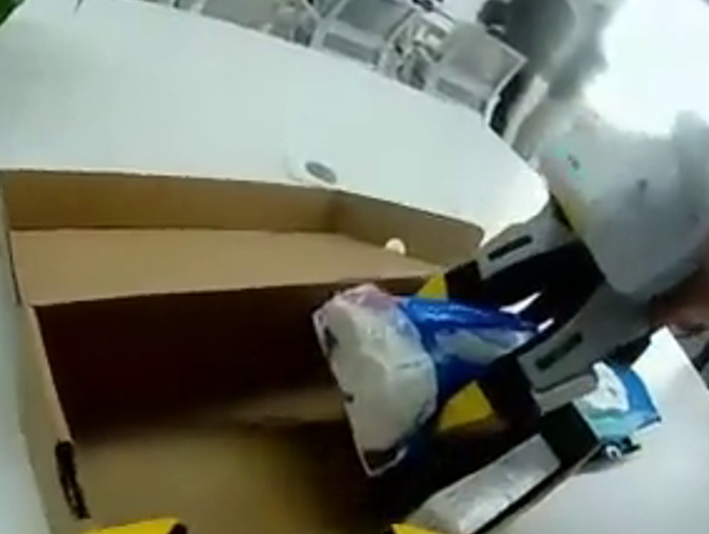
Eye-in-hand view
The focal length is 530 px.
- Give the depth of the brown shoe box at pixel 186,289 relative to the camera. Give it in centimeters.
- about 22.8 centimeters
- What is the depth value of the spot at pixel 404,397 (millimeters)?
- about 242 millimeters
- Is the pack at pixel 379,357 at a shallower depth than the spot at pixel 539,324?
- yes
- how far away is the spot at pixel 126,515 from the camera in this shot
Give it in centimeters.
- about 21.3 centimeters
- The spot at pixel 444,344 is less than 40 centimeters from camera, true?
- yes
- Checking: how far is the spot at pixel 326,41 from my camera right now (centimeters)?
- about 259.8 centimeters
